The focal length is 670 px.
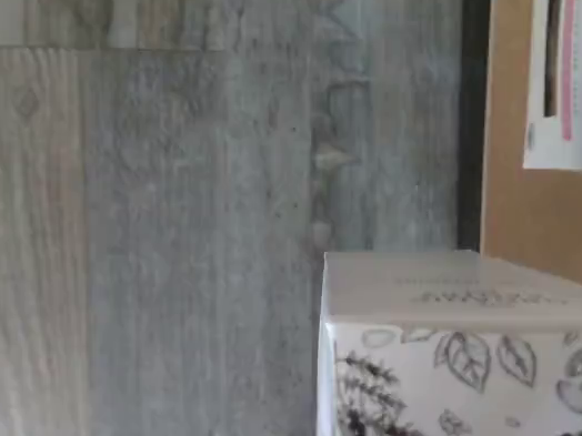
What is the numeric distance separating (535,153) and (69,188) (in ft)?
0.911

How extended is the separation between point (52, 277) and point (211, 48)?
176 millimetres

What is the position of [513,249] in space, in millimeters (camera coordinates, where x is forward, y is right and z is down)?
(359, 120, 17)

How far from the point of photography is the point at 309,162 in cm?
42.5

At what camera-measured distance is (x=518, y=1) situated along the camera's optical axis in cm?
34.7

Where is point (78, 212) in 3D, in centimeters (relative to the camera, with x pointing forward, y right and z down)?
(42.7, -13.4, -0.4)

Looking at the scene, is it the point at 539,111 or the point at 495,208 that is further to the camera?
the point at 495,208

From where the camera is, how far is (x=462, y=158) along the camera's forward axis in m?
0.424

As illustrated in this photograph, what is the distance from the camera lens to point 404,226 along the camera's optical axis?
42.9 cm

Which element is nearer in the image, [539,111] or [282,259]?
[539,111]

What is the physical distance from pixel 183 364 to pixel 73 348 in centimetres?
7.0

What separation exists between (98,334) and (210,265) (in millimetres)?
84

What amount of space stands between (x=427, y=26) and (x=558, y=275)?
17.3cm

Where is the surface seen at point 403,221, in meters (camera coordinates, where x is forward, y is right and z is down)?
(0.429, 0.073, 0.002)

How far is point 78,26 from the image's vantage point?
1.367 feet

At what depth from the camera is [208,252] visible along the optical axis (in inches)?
16.90

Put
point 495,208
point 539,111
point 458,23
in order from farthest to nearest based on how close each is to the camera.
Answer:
1. point 458,23
2. point 495,208
3. point 539,111

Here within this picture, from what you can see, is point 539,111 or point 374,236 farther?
point 374,236

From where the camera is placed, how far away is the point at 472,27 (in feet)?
1.370

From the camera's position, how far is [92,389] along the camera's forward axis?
1.436 ft

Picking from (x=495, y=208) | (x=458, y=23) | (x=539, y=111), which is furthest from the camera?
(x=458, y=23)

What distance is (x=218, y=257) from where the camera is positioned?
1.410 feet
